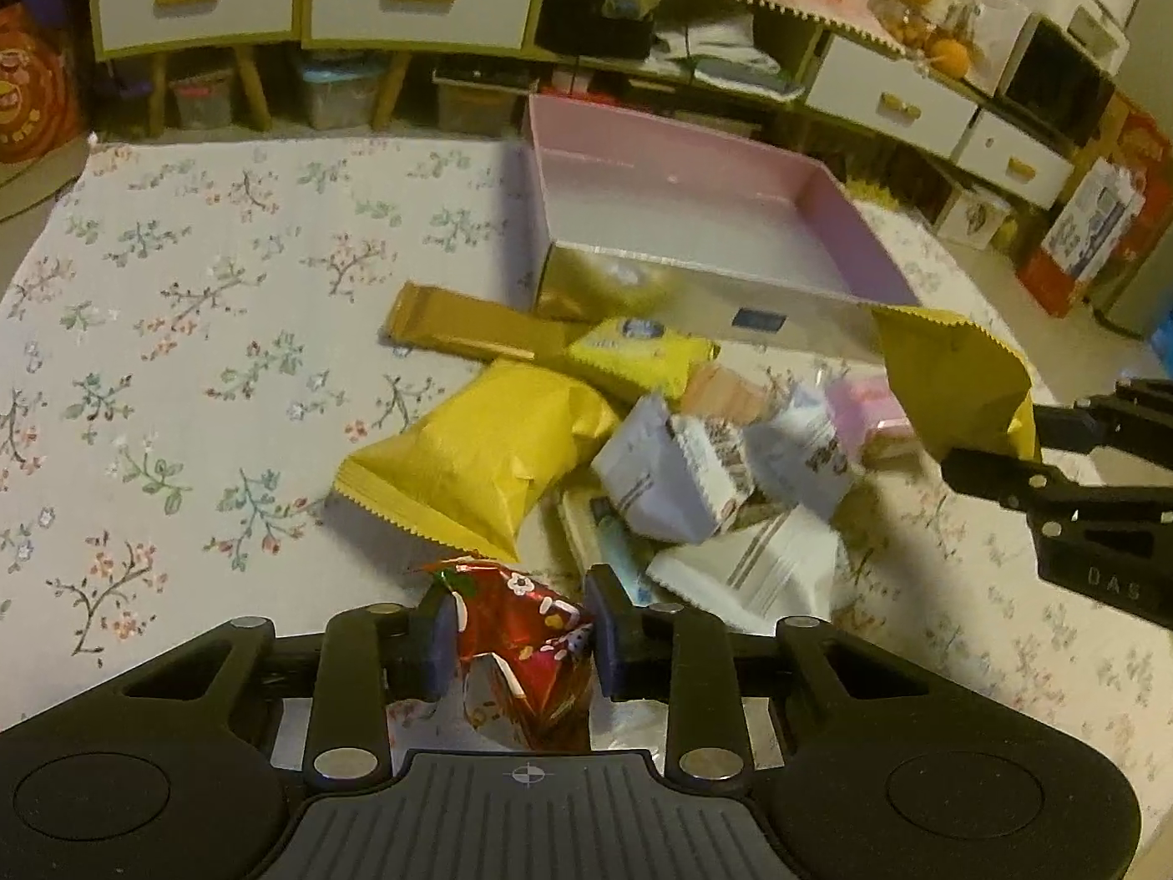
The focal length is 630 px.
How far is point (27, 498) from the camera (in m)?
0.209
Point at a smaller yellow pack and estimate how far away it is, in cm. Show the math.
Position in the image: (629, 357)
Opposite edges: (577, 340), (690, 378)
Apparent span = sqrt((690 - 577)^2 + (378 - 340)^2) = 119 px
Actual span: about 5.3 cm
Depth = focal length * actual span / apparent span = 630 * 5.3 / 119 = 28.1 cm
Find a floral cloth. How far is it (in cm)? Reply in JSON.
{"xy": [179, 372], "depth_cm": 26.7}
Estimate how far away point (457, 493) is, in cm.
21.2
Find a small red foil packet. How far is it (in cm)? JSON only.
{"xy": [522, 636], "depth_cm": 12.7}
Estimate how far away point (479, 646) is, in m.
0.127
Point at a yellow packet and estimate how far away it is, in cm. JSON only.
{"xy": [462, 478], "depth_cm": 21.5}
